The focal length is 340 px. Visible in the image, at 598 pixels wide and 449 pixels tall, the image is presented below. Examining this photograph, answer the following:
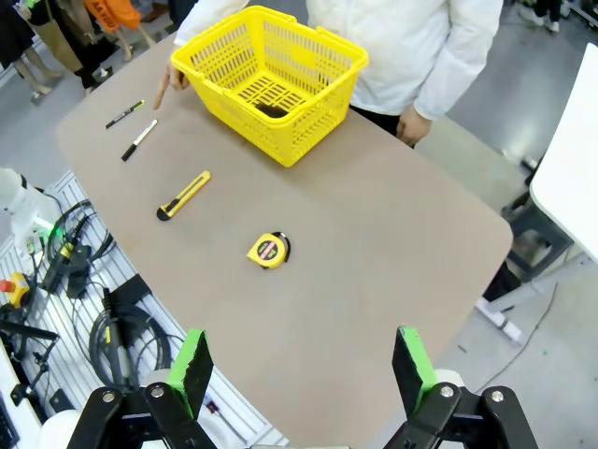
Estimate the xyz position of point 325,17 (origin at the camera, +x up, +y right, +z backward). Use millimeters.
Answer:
(490, 60, -664)

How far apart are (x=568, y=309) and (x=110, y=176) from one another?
2097 mm

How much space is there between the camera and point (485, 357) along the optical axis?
1361 millimetres

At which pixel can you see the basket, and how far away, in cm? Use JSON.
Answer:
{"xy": [271, 80], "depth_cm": 80.7}

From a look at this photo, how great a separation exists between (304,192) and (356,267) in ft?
0.605

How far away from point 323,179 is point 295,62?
29.3 cm

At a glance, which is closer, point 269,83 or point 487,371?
point 269,83

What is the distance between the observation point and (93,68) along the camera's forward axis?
2.199 meters

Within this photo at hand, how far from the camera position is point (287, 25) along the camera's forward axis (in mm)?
652

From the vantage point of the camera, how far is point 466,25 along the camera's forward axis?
504mm

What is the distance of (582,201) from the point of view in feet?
2.131

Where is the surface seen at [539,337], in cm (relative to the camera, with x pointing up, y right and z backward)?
(-52.5, 121.7, -136.0)

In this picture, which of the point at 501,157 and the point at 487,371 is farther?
the point at 501,157

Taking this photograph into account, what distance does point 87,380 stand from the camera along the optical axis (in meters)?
0.683

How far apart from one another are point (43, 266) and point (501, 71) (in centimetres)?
293.9

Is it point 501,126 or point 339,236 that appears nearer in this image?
point 339,236

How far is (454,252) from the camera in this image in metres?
0.607

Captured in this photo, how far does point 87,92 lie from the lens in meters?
2.161
